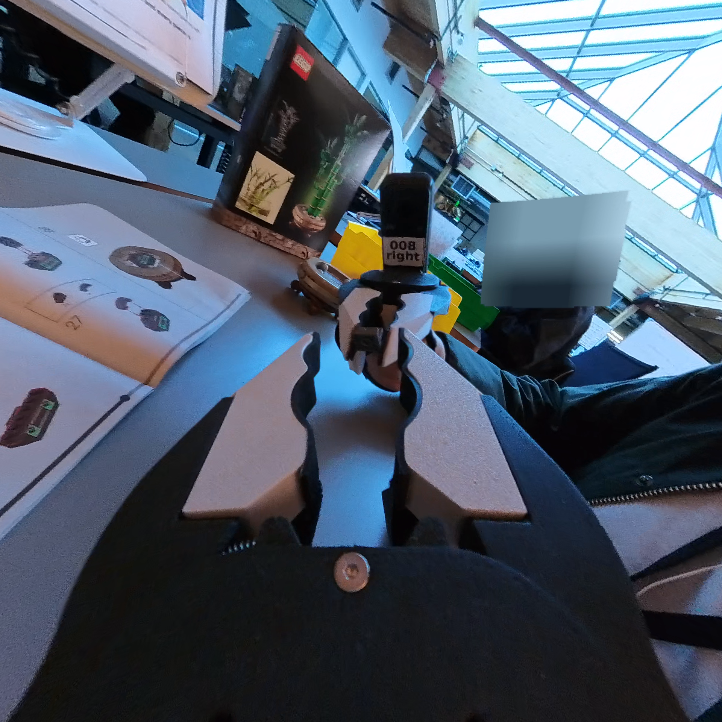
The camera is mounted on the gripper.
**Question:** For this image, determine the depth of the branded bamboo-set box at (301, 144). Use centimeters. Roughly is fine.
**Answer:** 45 cm

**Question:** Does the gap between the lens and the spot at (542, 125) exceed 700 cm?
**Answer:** nope

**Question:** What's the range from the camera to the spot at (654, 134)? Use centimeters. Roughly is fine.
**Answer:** 493 cm

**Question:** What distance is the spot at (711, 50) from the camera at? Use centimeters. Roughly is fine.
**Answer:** 432 cm

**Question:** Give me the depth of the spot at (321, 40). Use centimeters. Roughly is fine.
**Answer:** 472 cm

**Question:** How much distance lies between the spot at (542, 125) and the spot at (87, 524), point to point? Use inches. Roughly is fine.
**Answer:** 269 in

